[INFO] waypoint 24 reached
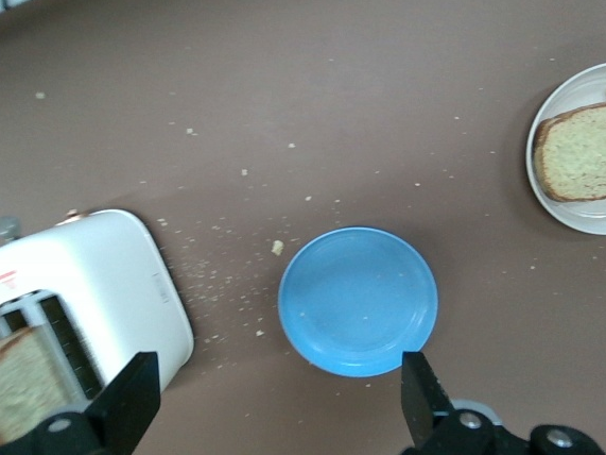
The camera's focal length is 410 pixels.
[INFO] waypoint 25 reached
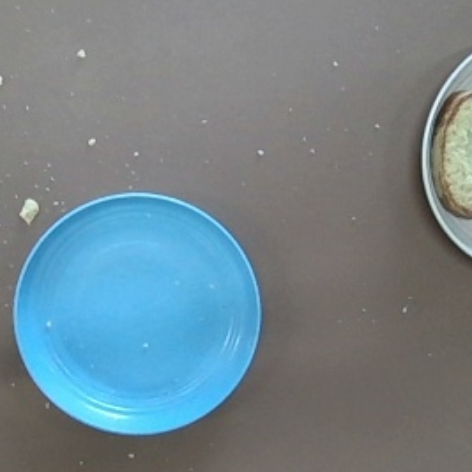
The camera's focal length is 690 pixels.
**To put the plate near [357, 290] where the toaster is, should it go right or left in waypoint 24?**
left

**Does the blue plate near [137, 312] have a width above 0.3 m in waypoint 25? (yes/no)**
No

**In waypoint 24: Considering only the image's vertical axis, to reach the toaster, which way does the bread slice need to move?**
down

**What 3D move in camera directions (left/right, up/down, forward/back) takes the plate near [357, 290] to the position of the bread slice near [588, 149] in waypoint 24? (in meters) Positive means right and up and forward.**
(0.26, 0.17, -0.06)

